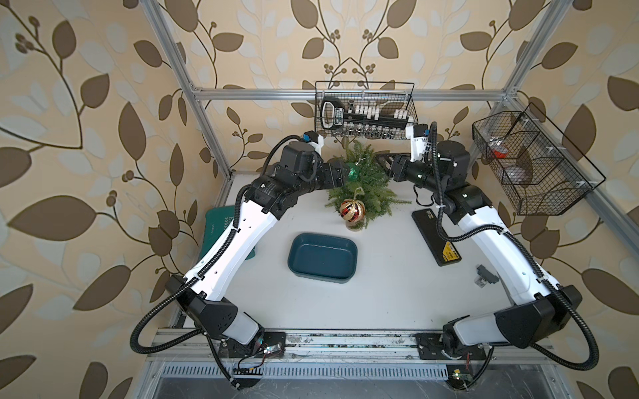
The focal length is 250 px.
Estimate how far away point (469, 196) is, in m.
0.52
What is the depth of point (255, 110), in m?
1.01
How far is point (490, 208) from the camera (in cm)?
50.1
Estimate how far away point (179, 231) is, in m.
0.90
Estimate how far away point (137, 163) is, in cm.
70.1
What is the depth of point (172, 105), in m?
0.86
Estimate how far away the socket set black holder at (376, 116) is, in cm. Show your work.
Real span ≈ 22.8 cm
Endpoints: (343, 116), (409, 116)
Apparent span = 409 − 343 = 66 px
Distance = focal length × real span ÷ apparent span = 250 × 22.8 ÷ 66 = 86.4 cm
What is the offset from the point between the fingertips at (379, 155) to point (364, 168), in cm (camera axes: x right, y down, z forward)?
-3.5, 2.8, 6.7
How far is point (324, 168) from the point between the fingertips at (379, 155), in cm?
18.9
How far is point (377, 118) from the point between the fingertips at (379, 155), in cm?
21.2
